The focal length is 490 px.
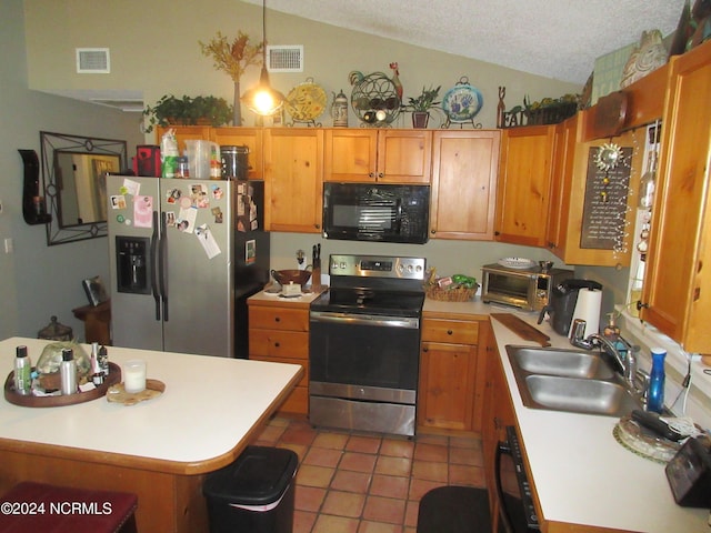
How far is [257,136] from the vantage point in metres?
3.47

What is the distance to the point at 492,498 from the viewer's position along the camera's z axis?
2334 millimetres

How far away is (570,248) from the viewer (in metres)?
2.39

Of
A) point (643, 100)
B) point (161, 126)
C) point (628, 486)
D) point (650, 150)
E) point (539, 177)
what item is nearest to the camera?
point (628, 486)

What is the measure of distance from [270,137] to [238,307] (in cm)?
121

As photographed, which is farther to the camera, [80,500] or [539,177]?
[539,177]

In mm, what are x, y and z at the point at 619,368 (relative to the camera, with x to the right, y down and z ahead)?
(1139, 439, 2125)

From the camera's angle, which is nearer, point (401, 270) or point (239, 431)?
point (239, 431)

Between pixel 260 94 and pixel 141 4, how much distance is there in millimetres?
1627

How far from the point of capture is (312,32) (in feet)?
11.7

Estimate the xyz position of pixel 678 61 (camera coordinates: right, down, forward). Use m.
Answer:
(0.91, -0.58, 1.38)

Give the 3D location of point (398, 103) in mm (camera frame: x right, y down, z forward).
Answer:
(290, -1102, 3332)

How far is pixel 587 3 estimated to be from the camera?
2047 mm

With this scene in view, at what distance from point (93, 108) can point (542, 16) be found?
4.05 meters

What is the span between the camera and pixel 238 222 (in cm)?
323

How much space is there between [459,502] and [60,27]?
4.38 meters

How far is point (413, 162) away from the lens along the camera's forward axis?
10.9ft

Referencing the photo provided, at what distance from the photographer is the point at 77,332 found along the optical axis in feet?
15.0

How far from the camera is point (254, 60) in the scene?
143 inches

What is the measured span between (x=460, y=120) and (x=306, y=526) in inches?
105

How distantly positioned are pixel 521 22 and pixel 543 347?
5.39ft

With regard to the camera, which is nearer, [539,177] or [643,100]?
[643,100]

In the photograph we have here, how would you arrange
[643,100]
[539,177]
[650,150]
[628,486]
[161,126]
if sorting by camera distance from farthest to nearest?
1. [161,126]
2. [539,177]
3. [650,150]
4. [643,100]
5. [628,486]
